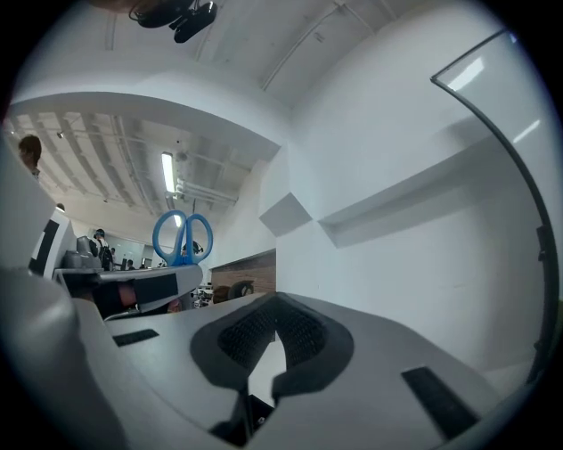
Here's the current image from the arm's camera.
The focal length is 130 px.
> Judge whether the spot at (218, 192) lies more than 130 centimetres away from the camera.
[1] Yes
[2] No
[1]
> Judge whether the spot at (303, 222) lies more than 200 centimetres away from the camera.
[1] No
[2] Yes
[1]
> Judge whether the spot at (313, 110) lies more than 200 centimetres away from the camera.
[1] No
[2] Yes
[1]
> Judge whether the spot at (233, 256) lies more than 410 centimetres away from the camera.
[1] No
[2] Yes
[1]
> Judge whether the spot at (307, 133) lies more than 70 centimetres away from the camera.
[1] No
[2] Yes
[2]
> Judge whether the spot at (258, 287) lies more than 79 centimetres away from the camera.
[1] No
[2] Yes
[2]
